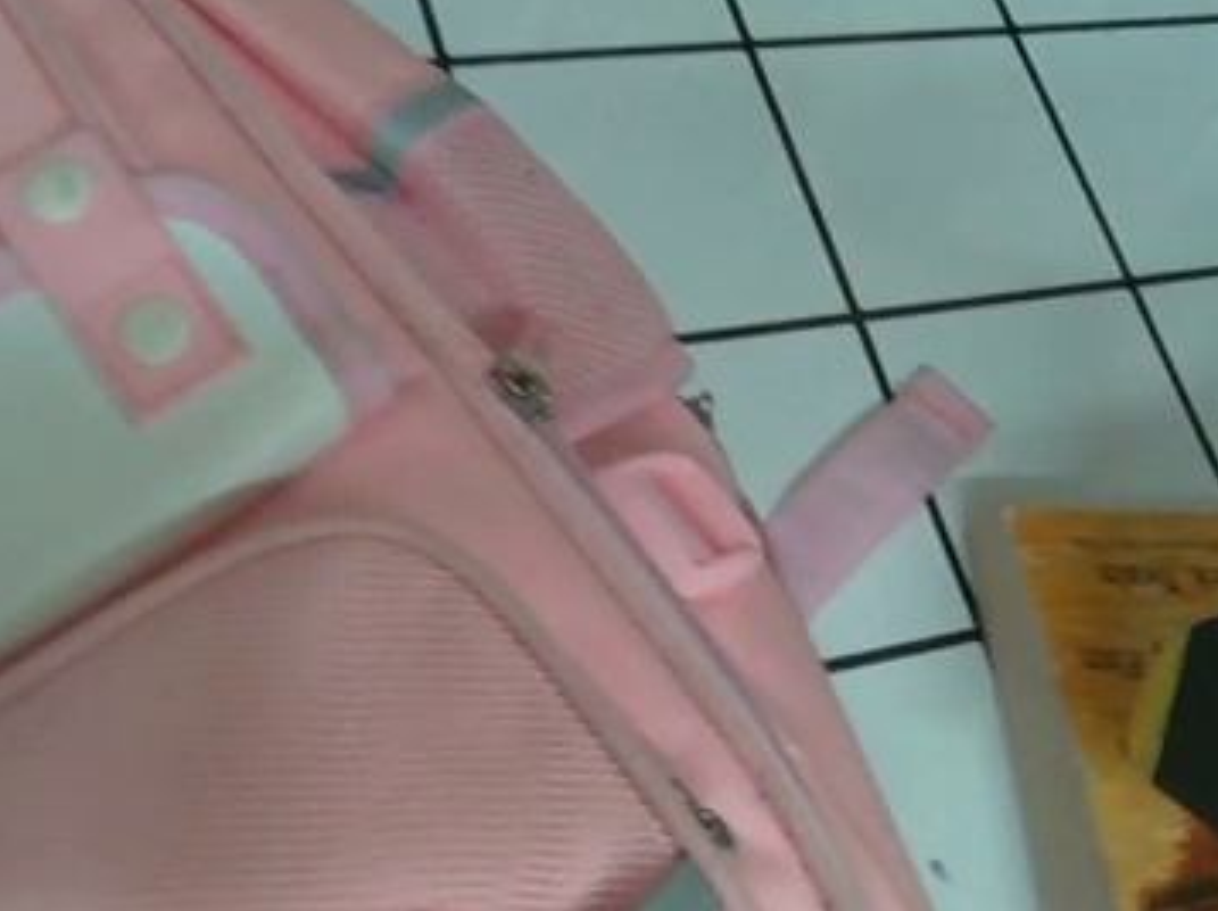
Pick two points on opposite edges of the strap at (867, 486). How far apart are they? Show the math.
True span ~ 2.9 cm
Edges: (827, 447), (903, 521)
Span in the image = sqrt((903 - 827)**2 + (521 - 447)**2) = 106 px
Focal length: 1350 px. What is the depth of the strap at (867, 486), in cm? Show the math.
Depth = focal length * true span / span in the image = 1350 * 2.9 / 106 = 36.9 cm
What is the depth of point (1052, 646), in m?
0.346
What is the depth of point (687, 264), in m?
0.384
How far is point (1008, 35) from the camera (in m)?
0.447
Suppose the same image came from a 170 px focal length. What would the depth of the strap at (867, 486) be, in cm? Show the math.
Depth = focal length * true span / span in the image = 170 * 2.9 / 106 = 4.7 cm
